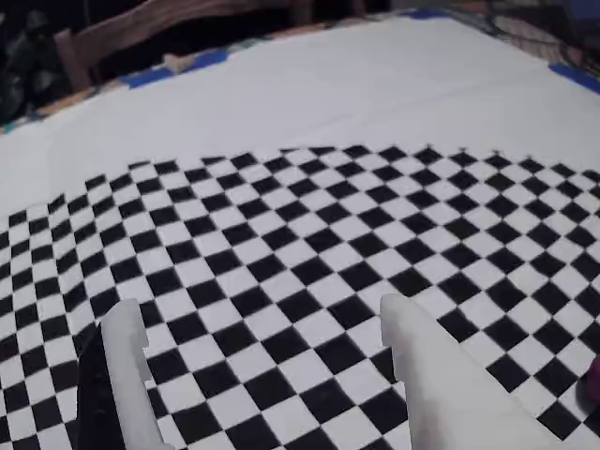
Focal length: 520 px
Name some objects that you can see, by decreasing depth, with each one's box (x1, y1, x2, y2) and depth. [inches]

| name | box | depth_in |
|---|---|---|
| blue tape | [120, 50, 228, 89] | 24.5 |
| wooden chair | [54, 0, 312, 92] | 23.9 |
| blue tape | [549, 64, 600, 95] | 22.1 |
| black and white checkered cloth | [0, 146, 600, 450] | 11.8 |

